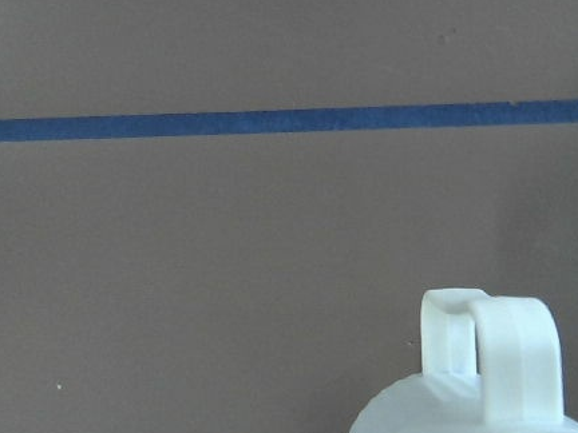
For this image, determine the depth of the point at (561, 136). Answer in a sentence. It's 261 mm away.
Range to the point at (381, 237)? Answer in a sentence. The depth is 266 mm.
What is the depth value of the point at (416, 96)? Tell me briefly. Maybe 268 mm.
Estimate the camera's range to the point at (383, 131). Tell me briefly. 269 mm.
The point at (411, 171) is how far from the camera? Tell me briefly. Looks like 267 mm.
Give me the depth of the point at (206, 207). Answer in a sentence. It's roughly 274 mm from the lens.
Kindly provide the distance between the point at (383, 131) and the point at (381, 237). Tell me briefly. 46 mm
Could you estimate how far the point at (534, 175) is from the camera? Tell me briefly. Approximately 262 mm.
